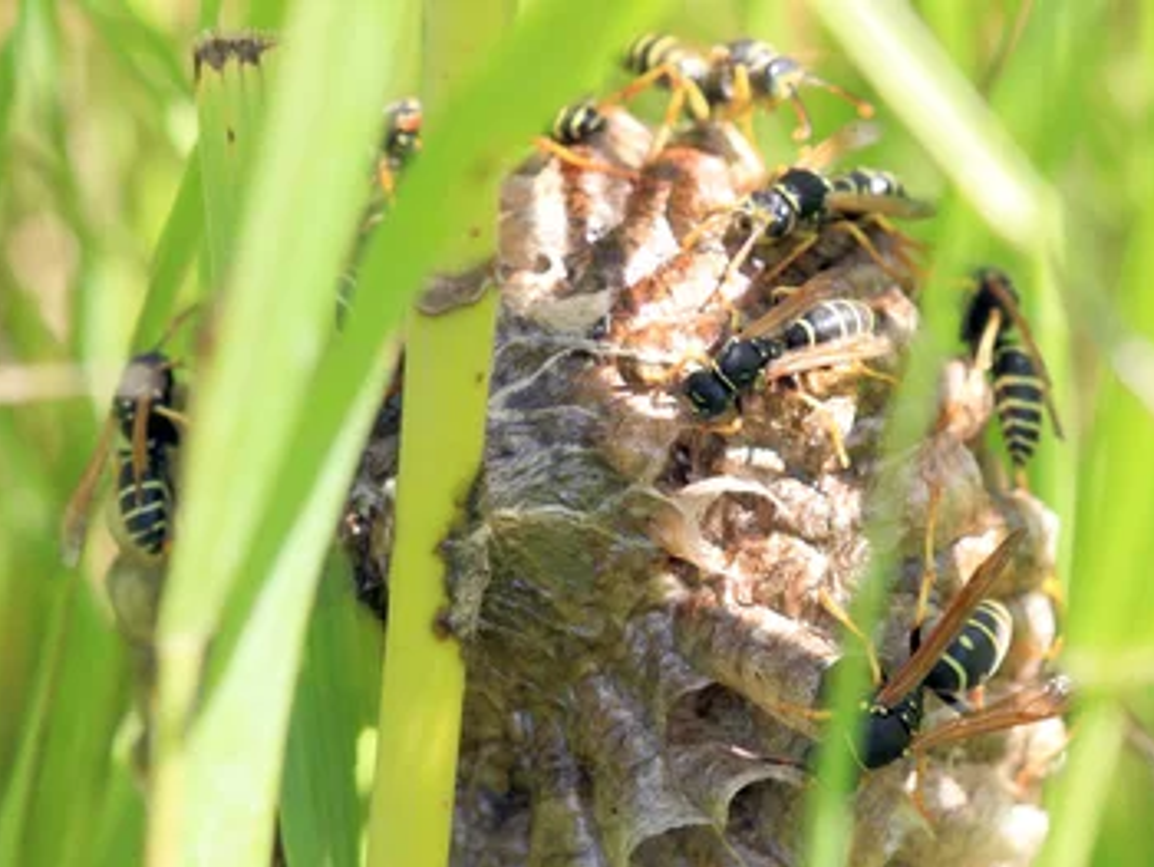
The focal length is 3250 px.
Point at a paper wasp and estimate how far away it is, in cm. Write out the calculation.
Position in the image: (136, 456)
Opposite edges: (74, 565), (182, 314)
Size in pixels = √((182 − 74)² + (565 − 314)²) = 273 px
True size ≈ 1.8 cm
Depth = focal length × true size ÷ size in pixels = 3250 × 1.8 ÷ 273 = 21.4 cm
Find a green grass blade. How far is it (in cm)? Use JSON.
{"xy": [328, 792], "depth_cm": 18.9}
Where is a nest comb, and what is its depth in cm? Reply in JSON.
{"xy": [670, 710], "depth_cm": 20.7}
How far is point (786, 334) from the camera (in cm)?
20.2
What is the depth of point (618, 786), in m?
0.206
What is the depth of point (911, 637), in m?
0.206
